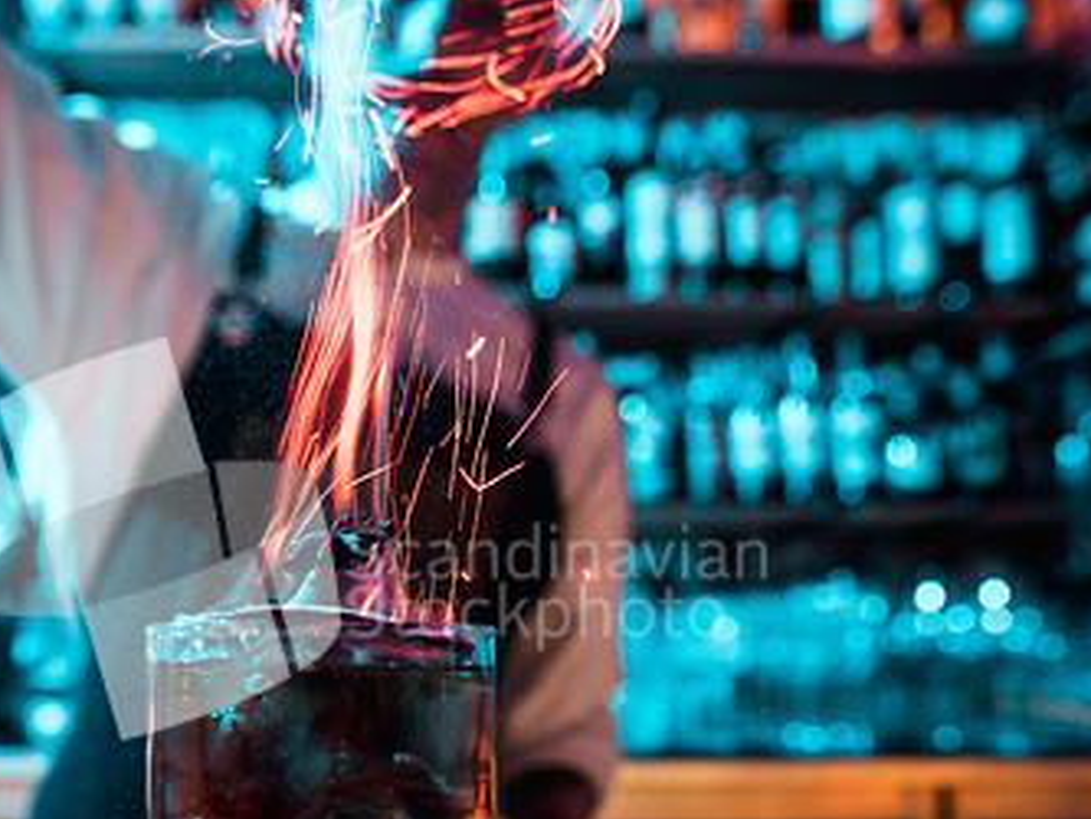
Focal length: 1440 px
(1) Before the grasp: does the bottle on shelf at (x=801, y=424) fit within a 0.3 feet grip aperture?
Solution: yes
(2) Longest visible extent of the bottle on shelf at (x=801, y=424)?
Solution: 0.9 feet
